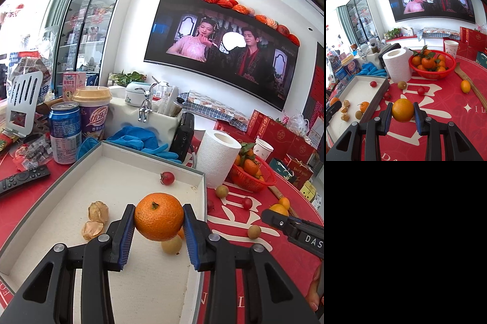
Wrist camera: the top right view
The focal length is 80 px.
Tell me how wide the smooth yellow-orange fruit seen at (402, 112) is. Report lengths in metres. ~0.030m
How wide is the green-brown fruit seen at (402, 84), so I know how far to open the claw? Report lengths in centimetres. ~2.8cm
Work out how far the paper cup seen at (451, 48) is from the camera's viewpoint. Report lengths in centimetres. ~25.9cm
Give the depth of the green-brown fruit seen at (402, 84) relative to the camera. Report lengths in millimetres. ~227mm
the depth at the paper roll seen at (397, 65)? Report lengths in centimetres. ~21.5cm
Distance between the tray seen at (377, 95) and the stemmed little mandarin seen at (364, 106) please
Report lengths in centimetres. ~4.9cm
